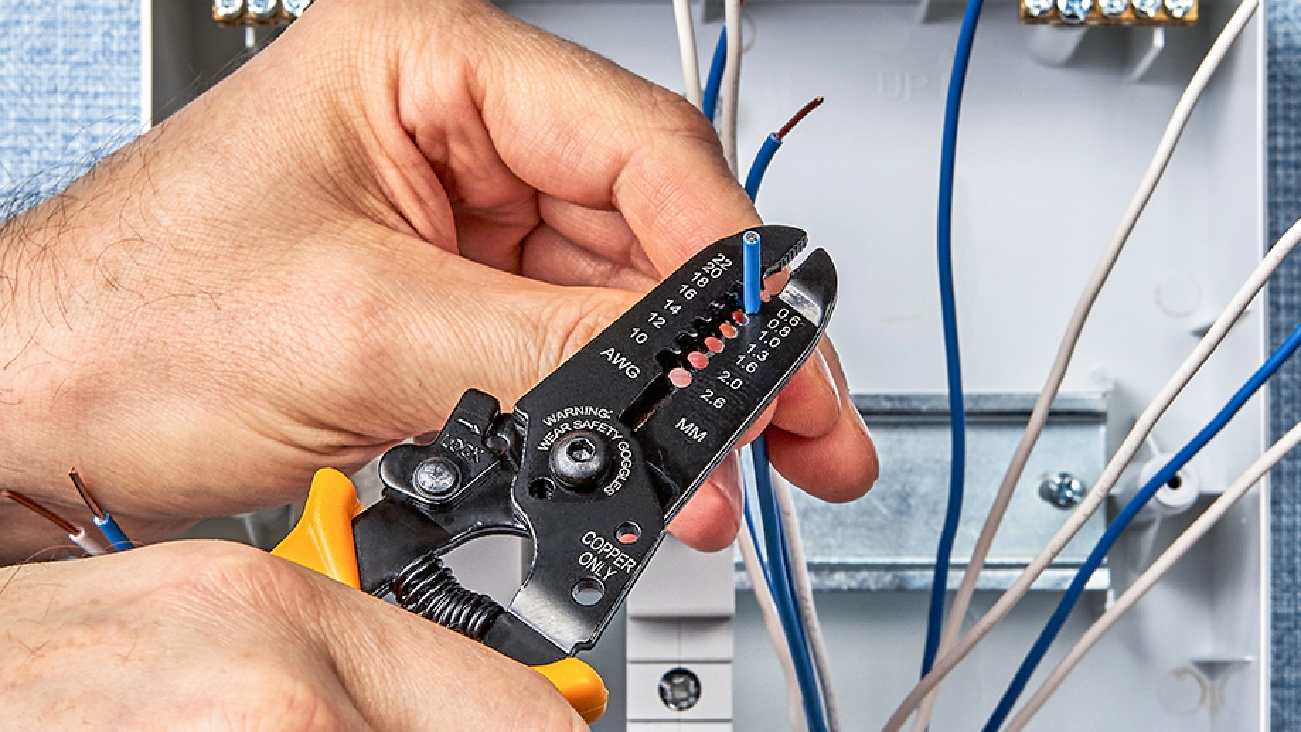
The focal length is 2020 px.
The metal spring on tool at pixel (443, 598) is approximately 0.3 in in width.
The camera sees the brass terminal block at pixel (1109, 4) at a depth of 14.6 in.
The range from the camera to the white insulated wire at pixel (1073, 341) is 13.7 in.
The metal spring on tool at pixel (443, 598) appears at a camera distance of 11.0 in.
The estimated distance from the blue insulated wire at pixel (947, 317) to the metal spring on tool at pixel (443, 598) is 4.9 in.
